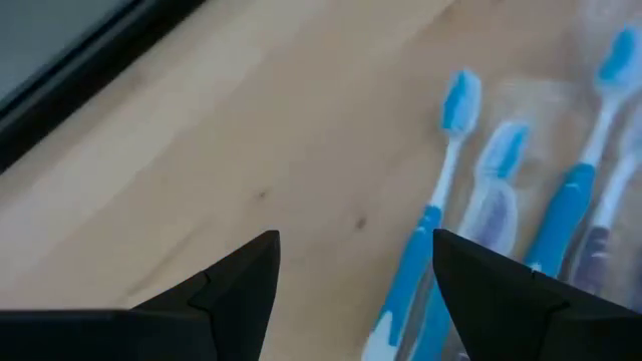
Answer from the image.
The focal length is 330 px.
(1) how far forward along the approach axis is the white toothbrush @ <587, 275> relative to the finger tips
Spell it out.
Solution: ten millimetres
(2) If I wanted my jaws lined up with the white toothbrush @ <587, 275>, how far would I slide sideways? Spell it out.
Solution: right: ninety-three millimetres
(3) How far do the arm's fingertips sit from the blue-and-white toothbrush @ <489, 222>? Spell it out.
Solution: sixty-four millimetres
